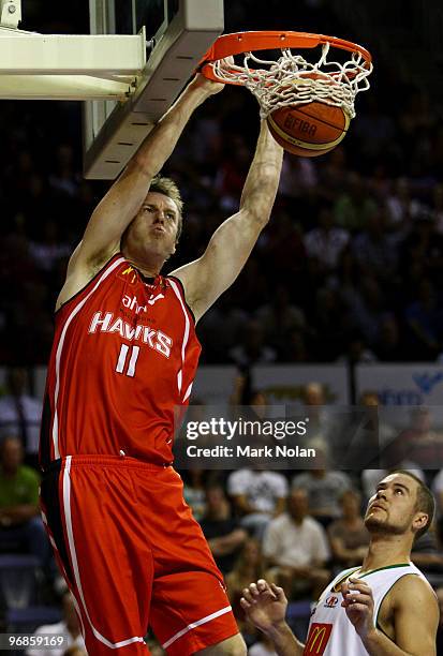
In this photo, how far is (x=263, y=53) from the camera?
354 inches

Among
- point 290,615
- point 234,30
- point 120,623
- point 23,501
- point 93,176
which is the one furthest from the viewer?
point 234,30

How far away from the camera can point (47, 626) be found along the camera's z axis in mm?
11770

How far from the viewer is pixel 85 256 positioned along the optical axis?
6.95 metres

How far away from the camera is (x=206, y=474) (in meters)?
13.1

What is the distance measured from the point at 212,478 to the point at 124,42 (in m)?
6.44

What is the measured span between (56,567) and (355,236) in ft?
18.0

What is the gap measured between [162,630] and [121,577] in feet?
1.23

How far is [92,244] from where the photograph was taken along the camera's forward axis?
6.94m

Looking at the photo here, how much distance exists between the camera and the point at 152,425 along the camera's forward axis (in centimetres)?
677

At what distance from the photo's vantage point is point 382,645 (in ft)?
21.2

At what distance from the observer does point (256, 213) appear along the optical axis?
7.51 meters

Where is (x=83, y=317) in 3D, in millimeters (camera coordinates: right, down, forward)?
(-479, -35, 6804)

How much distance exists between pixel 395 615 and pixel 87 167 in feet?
7.47

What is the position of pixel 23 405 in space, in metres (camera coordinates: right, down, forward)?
(-1.46, 0.57, 14.44)

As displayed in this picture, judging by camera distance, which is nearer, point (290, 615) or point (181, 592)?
point (181, 592)

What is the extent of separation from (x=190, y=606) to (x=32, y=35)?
2033mm

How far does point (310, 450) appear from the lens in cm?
930

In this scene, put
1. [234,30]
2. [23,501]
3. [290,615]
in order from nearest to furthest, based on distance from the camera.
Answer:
1. [290,615]
2. [23,501]
3. [234,30]

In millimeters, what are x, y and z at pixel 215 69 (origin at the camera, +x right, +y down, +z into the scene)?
(-24, -963, 7303)

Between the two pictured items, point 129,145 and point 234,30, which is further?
point 234,30

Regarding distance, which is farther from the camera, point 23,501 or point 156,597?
point 23,501

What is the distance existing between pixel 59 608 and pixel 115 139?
5.94 meters
